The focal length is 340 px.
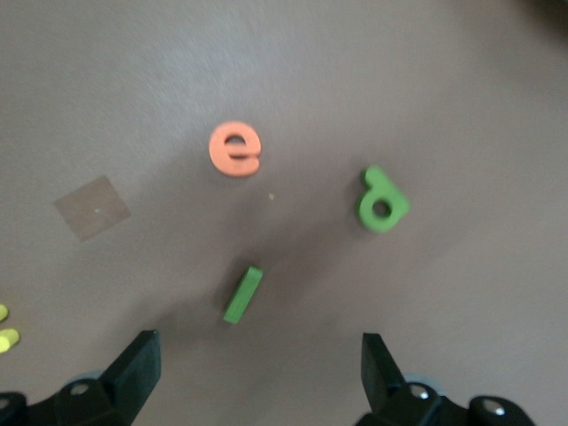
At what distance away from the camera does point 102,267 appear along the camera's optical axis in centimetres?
17.8

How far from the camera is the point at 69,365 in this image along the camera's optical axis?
0.185 metres

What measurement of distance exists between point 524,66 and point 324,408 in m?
0.226

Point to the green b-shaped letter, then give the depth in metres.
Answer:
(382, 201), 0.187 metres

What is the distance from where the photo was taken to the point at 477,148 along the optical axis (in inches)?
7.44

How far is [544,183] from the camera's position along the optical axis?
19.7 cm

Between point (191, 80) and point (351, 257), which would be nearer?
point (191, 80)

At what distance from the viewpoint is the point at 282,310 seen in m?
0.193

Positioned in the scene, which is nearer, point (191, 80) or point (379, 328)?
point (191, 80)

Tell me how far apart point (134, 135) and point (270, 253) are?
0.091 meters

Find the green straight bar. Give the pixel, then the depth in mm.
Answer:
(241, 294), 182 mm

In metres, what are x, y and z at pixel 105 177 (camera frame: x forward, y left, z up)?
(0.170, 0.090, 0.018)

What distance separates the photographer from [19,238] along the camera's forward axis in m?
0.171

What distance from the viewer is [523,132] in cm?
19.0

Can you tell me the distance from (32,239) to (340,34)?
0.186 metres

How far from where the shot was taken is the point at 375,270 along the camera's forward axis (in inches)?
7.70

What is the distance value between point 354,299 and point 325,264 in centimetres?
2.8

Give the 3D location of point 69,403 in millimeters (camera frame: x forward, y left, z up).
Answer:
(98, 63, -55)
